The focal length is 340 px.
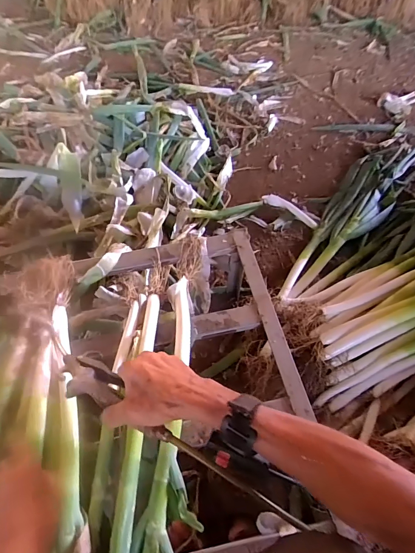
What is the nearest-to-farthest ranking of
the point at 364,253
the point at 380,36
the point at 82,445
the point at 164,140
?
the point at 82,445 < the point at 364,253 < the point at 164,140 < the point at 380,36

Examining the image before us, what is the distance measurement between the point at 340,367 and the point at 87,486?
0.579 metres

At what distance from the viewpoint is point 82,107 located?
1046mm

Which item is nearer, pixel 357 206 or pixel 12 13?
pixel 357 206

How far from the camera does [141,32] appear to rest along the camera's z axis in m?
1.555

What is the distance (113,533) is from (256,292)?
1.417 ft

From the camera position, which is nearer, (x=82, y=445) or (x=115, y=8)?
(x=82, y=445)

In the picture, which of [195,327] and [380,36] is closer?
[195,327]

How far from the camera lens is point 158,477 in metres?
0.462

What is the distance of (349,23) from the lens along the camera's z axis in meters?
1.605

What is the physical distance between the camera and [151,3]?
5.147 ft

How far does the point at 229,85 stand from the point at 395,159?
0.699 metres

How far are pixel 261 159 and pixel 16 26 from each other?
1382 mm

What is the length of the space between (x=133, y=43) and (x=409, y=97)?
1162 mm

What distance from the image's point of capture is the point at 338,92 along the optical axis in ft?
4.563

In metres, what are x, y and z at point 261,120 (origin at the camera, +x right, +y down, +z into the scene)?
(0.202, -0.586, 1.299)

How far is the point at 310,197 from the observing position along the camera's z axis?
1.139 m

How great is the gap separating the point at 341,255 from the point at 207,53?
3.620 feet

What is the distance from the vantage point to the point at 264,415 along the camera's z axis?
34.7 centimetres

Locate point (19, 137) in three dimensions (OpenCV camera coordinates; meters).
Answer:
(-0.594, -0.437, 1.044)

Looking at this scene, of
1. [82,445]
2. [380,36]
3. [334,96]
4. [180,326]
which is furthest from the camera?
[380,36]

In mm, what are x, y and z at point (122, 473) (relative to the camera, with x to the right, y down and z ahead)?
(-116, 270, 453)

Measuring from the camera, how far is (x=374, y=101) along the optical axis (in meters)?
1.340
